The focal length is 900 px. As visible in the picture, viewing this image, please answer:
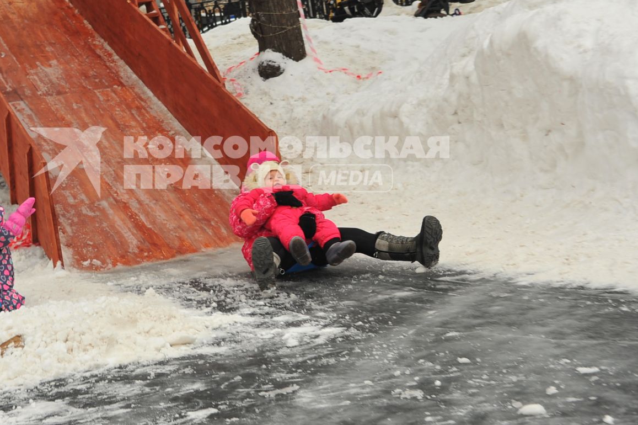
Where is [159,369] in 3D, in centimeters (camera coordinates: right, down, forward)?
(-74, 72, 416)

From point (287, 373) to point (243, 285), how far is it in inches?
79.8

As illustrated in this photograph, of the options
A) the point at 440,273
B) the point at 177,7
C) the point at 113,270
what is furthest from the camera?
the point at 177,7

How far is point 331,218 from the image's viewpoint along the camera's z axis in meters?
8.32

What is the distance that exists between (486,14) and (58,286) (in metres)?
5.34

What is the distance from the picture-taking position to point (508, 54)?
7930 mm

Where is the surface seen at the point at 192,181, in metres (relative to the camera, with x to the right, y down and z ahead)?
(-1.18, -0.29, 8.31)

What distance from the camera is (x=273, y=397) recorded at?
11.8ft

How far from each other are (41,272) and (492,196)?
370 centimetres

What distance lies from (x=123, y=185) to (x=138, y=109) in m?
1.28

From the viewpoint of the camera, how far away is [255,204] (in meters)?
5.92

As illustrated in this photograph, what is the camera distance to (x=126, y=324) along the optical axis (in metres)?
4.72

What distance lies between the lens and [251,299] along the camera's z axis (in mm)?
5448

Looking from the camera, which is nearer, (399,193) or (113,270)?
(113,270)

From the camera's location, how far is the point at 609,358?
3.67m

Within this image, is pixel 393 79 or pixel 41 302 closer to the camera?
pixel 41 302

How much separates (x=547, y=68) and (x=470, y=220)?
142 cm

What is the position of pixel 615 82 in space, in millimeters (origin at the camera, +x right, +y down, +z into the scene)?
(2142, -947, 6714)

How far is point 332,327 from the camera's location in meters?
4.61

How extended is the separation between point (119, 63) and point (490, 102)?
13.5ft

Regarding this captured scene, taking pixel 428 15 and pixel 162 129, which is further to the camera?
pixel 428 15

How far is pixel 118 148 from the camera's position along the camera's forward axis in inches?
332

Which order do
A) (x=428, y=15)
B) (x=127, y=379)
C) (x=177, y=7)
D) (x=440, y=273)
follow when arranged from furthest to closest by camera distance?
(x=428, y=15) > (x=177, y=7) > (x=440, y=273) > (x=127, y=379)
